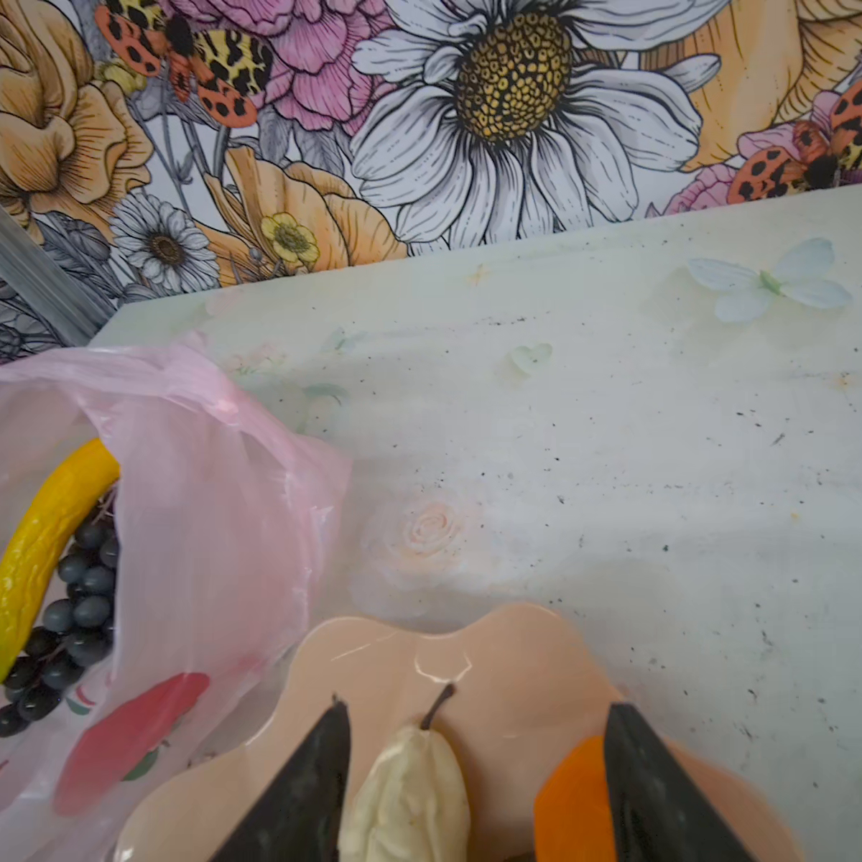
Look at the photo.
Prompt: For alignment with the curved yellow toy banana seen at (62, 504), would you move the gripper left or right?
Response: left

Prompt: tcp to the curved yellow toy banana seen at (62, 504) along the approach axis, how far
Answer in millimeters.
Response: 189 millimeters

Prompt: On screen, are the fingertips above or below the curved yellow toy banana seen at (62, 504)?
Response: below

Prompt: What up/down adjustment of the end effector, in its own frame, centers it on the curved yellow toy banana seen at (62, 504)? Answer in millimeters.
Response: 73 millimeters down

